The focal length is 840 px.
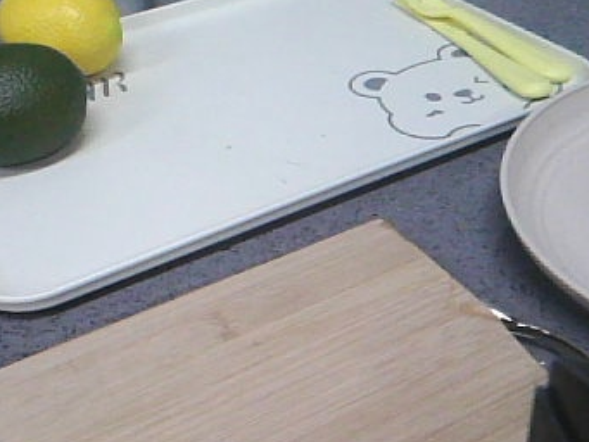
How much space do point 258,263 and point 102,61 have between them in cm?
20.9

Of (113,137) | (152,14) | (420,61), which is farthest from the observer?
(152,14)

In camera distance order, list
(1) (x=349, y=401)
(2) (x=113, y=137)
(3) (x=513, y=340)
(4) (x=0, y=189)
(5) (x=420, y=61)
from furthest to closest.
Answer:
(5) (x=420, y=61) → (2) (x=113, y=137) → (4) (x=0, y=189) → (3) (x=513, y=340) → (1) (x=349, y=401)

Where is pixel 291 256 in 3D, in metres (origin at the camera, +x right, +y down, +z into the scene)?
(-0.002, 0.016, 0.380)

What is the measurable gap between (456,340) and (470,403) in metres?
0.031

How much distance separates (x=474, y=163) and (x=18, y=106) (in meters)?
0.245

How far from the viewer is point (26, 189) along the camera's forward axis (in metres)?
0.455

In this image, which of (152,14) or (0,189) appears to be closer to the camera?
(0,189)

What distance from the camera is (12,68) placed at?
17.32 inches

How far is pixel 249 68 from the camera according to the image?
21.92 inches

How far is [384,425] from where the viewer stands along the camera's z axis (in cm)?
30.4

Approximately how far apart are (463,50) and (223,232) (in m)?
0.242

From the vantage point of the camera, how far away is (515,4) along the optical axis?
0.627 meters

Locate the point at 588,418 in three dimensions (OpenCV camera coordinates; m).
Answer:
(0.031, 0.021, 0.093)

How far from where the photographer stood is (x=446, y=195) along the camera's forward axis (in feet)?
1.450

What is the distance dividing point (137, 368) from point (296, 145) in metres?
0.190

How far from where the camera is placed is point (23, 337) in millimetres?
367

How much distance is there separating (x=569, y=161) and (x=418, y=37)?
0.573 feet

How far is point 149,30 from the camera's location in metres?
0.613

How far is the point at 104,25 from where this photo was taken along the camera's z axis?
523mm

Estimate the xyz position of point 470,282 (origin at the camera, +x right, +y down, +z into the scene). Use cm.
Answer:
(7.9, 2.8, 38.8)

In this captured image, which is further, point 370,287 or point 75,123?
point 75,123

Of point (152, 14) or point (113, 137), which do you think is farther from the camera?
point (152, 14)
